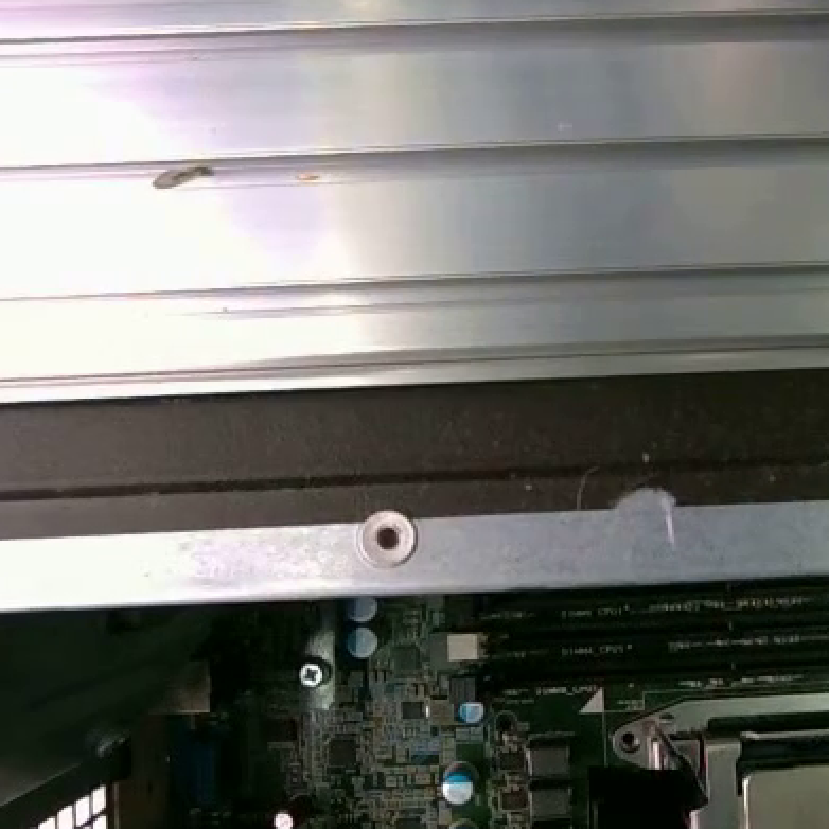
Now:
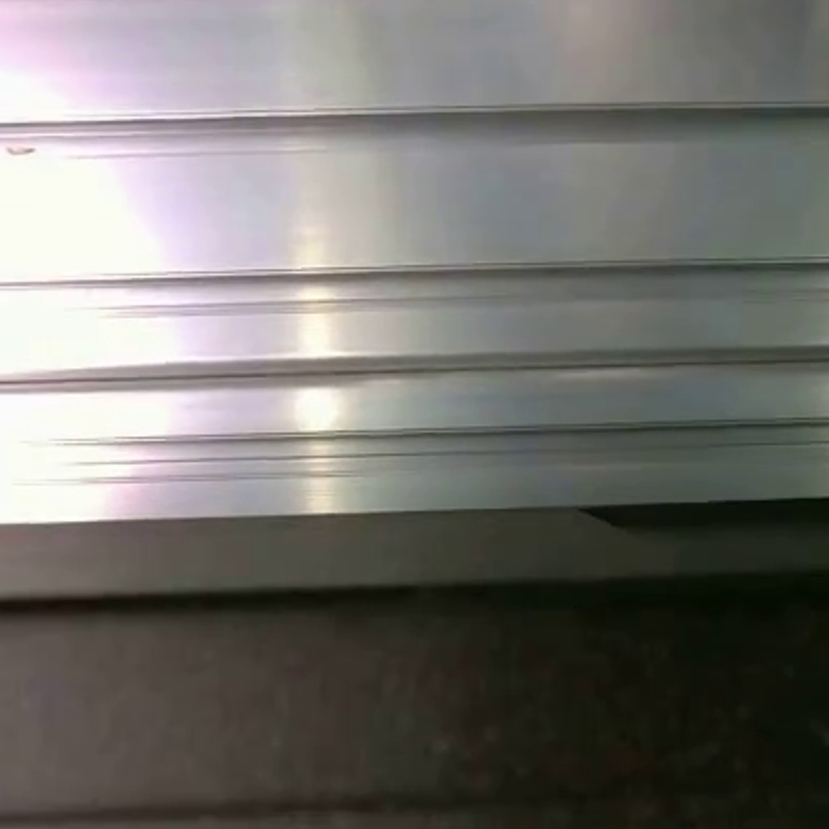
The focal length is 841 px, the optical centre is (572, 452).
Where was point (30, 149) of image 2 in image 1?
[316, 176]
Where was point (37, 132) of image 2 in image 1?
[325, 161]
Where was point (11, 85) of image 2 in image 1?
[308, 124]
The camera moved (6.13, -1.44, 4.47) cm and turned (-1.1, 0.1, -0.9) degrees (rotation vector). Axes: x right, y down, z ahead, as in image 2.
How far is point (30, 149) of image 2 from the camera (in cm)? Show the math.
Match in image 1: (316, 176)
Lens distortion: small
Without the rotation = (316, 176) rotated by (1.1, -0.1, 0.9) degrees = (317, 154)
Disparity in x = 317 − 30 = 287 px
Pixels from centre = 317 − 572 = -255 px
Depth = (focal length × move right − pixels from centre × move ahead) ÷ disparity = (841 × 6.13 − (-255) × 4.47) ÷ 287 = (5155.33 − (-1139.85)) ÷ 287 = 6295.18 ÷ 287 = 21.9 cm
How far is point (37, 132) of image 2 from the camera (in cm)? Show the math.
Match in image 1: (325, 161)
Lens distortion: too large to triangulate
Estimated depth ≈ 21.2 cm
